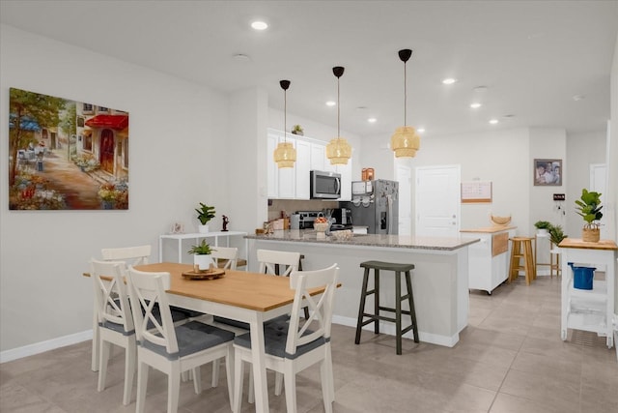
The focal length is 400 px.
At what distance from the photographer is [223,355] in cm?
240

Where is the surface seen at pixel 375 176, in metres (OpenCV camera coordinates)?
(1.31, -0.59, 7.94)

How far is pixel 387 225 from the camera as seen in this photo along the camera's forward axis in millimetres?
6898

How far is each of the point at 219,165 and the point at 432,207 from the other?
4682mm

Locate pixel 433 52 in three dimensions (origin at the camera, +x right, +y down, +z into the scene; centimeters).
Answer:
(116, -143, 375)

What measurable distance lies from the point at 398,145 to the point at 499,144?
4606 mm

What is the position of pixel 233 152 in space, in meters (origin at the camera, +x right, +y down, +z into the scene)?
(-0.95, -0.68, 5.03)

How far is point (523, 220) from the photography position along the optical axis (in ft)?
23.5

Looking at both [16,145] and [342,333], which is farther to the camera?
[342,333]

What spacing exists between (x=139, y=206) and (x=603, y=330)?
4.47 metres

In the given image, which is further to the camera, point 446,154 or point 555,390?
point 446,154

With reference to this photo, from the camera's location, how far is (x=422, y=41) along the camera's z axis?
11.5 feet

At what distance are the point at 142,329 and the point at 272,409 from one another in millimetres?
903

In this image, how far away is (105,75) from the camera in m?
3.84

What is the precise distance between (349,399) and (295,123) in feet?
14.9

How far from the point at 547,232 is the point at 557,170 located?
114 centimetres

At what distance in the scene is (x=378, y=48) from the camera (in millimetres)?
3668

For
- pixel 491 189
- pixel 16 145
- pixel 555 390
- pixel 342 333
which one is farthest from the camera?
pixel 491 189

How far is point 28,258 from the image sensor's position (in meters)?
3.32

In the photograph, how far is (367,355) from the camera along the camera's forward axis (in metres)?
3.30

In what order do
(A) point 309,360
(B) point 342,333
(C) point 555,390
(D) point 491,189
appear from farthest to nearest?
1. (D) point 491,189
2. (B) point 342,333
3. (C) point 555,390
4. (A) point 309,360

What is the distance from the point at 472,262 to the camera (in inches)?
217

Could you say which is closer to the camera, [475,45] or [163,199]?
[475,45]
